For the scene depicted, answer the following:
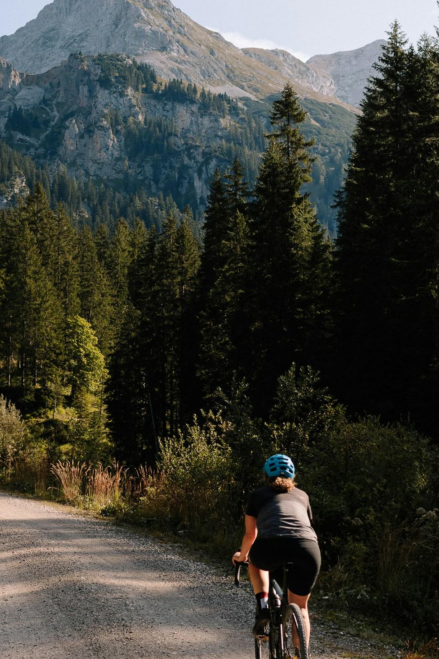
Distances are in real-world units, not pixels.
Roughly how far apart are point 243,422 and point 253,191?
74.9 ft

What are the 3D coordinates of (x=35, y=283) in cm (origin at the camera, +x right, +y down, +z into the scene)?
(-1861, -450, 6457)

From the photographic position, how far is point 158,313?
43.0 metres

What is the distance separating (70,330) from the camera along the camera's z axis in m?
59.0

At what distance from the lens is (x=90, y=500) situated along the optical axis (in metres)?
15.0

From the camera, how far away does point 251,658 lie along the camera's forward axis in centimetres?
607

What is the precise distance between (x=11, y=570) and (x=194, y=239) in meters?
56.1

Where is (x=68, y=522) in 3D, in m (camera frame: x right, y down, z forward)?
(-3.11, 3.97, 12.85)

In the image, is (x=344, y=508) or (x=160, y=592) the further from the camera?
(x=344, y=508)

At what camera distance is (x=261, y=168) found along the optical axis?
34.1 m

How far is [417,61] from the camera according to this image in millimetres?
32009

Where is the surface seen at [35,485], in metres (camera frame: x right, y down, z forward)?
(-5.24, 4.43, 17.76)

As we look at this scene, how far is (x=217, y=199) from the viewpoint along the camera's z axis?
4097cm

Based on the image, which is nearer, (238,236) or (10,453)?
(10,453)

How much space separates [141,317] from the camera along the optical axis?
43.5 metres

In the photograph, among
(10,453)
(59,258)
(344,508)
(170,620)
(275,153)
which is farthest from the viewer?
(59,258)

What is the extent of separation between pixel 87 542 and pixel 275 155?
2510 centimetres

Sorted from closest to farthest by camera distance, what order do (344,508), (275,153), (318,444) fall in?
(344,508) → (318,444) → (275,153)

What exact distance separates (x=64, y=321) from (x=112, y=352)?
7285 millimetres

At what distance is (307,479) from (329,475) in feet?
1.24

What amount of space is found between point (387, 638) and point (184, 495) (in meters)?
6.46

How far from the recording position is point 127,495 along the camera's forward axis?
1488 cm

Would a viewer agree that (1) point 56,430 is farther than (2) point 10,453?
Yes
